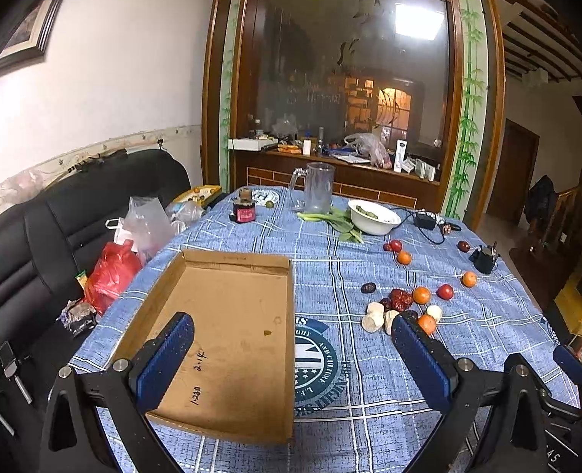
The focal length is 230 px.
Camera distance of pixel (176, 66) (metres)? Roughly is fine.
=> around 1.16 metres
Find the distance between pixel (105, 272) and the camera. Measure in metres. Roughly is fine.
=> around 0.55 metres
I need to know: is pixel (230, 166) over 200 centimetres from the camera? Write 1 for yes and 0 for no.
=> 0
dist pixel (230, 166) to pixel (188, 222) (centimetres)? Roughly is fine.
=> around 53 centimetres
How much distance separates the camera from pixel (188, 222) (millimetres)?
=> around 1055 millimetres
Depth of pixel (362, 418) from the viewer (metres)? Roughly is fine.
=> around 0.19 metres
